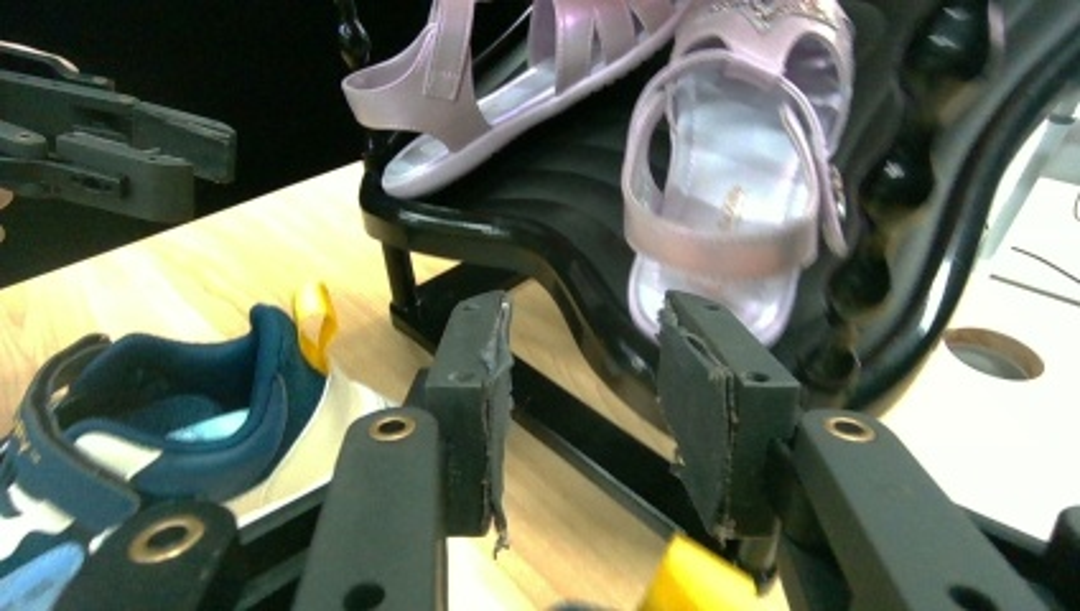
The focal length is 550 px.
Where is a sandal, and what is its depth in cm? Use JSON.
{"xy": [747, 238], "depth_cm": 14.3}
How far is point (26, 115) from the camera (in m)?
0.22
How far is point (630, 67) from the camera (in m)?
0.25
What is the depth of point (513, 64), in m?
0.33
